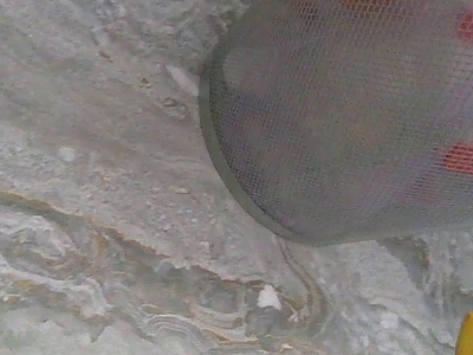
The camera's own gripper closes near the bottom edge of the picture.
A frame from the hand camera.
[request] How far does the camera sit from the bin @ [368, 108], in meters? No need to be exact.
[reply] 0.25m
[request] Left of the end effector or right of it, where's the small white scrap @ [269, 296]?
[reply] Right
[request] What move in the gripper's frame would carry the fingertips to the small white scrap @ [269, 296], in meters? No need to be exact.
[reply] 0.04m right / 0.17m down / 0.20m forward
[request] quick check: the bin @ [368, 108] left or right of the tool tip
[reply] Right
